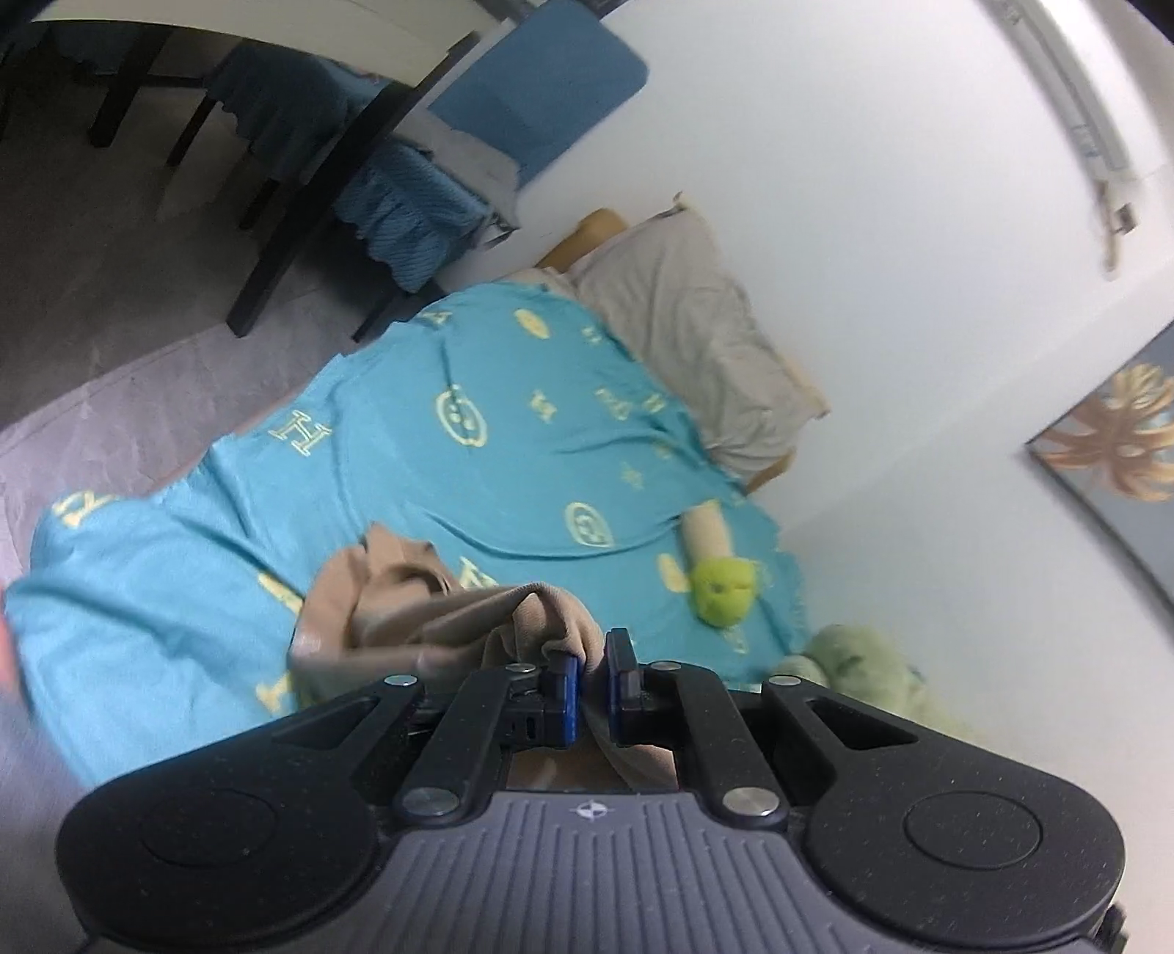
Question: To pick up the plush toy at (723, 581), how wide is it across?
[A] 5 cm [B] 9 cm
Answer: [B] 9 cm

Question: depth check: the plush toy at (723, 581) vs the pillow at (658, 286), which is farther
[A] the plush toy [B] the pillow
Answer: [B] the pillow

